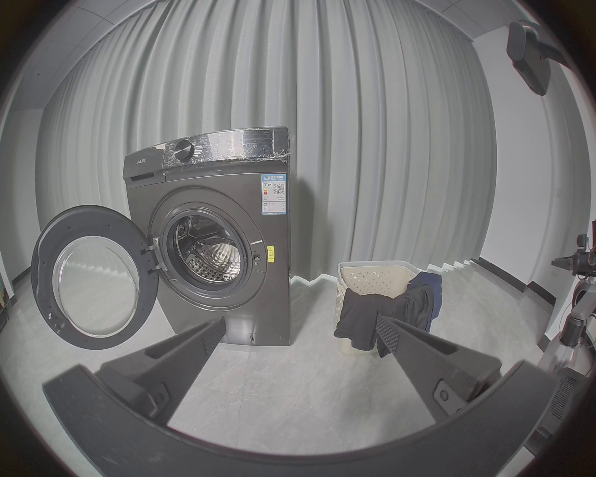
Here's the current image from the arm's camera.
Compute the depth of the surface at column 360, row 147 in camera coordinates. Tell me briefly. Answer: Roughly 88.2 cm from the viewpoint.
What is the true 3D distance from the surface at column 360, row 147 to the surface at column 329, row 270? Tell me briefly. Answer: They're about 87.7 cm apart.
What depth would a depth sensor at the camera report for the surface at column 408, row 193? Tell me briefly. Answer: The surface at column 408, row 193 sits about 103.0 cm away.
which is deeper the surface at column 329, row 270 or the surface at column 300, row 372
Tell me briefly. Answer: Looks like the surface at column 329, row 270.
